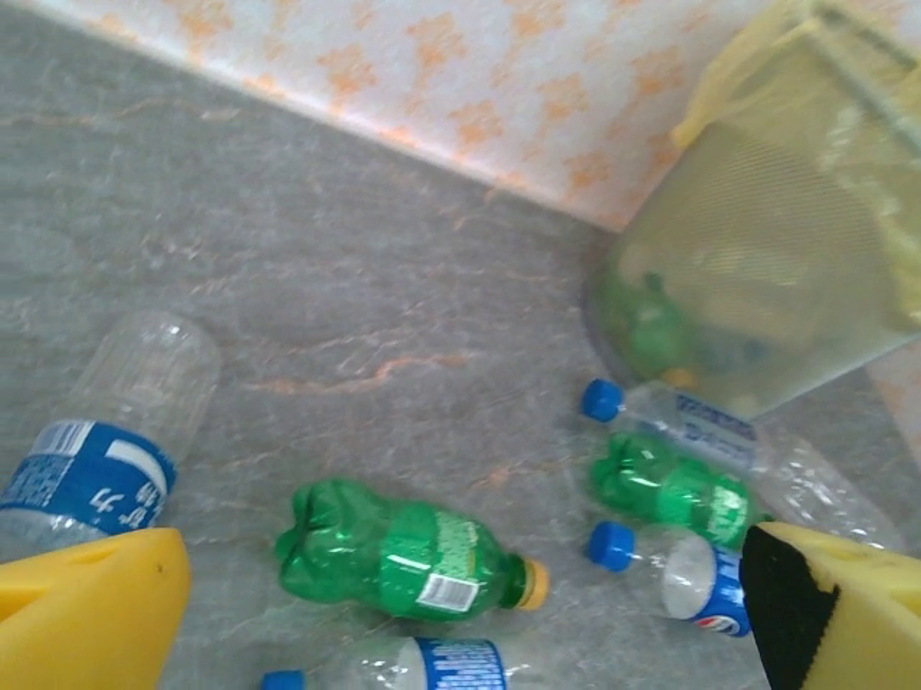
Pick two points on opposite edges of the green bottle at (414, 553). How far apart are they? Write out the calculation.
Actual size ≈ 5.8 cm
Endpoints: (403, 615), (424, 502)
Size in the image = √((424 - 403)² + (615 - 502)²) = 115 px
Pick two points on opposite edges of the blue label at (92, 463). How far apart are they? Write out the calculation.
Actual size ≈ 4.4 cm
Endpoints: (80, 520), (102, 423)
Size in the image = √((102 - 80)² + (520 - 423)²) = 99 px
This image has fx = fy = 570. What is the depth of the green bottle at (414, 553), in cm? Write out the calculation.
Distance = focal length × actual size / size in the image = 570 × 5.8 / 115 = 28.7 cm
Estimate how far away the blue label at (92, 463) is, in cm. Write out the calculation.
Distance = focal length × actual size / size in the image = 570 × 4.4 / 99 = 25.3 cm
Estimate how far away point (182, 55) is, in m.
0.535
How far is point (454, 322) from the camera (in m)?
0.478
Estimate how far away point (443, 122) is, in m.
0.607
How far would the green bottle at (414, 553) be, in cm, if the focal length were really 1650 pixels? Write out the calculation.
Distance = focal length × actual size / size in the image = 1650 × 5.8 / 115 = 83.2 cm
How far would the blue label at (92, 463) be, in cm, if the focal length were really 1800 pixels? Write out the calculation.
Distance = focal length × actual size / size in the image = 1800 × 4.4 / 99 = 80.0 cm
